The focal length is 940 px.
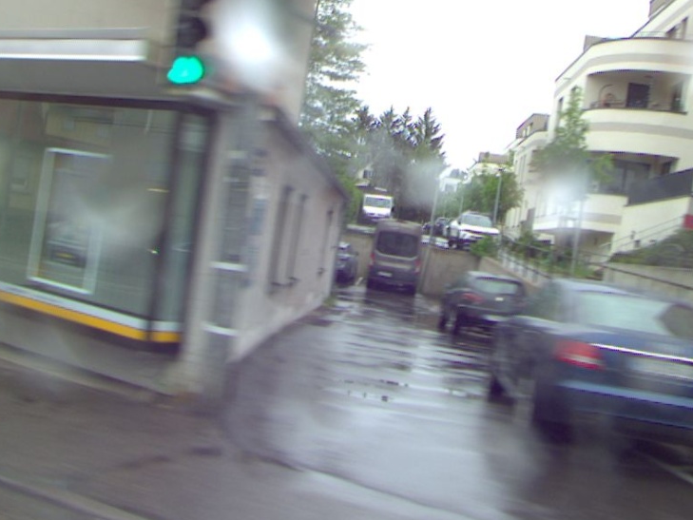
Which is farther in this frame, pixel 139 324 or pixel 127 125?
pixel 127 125

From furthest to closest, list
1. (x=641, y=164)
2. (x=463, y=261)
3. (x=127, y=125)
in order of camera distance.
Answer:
(x=641, y=164) → (x=463, y=261) → (x=127, y=125)

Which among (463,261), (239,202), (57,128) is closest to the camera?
(239,202)

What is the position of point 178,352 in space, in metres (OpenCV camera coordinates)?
(-1.42, 0.74, 7.90)

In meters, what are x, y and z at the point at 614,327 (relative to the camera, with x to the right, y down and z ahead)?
(2.17, 0.53, 7.63)

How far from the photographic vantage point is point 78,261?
8.72 m

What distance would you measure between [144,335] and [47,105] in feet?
8.03

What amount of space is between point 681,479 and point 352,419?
2.78 meters

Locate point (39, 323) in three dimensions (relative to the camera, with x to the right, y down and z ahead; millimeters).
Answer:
(-2789, 557, 8489)

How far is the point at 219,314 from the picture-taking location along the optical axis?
294 inches

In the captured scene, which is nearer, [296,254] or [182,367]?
[182,367]

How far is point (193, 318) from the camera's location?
7.98m

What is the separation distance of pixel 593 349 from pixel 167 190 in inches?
144

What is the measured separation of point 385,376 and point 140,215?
11.8 feet

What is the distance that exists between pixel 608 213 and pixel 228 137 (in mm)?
36276

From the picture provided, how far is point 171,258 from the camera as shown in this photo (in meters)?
9.23

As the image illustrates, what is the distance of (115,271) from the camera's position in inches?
382

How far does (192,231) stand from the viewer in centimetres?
783

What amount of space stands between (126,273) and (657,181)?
1526 inches

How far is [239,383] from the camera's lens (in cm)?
909

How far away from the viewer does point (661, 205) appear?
118 feet

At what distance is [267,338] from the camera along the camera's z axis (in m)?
12.7

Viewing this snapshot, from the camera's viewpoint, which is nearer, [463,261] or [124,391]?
[124,391]
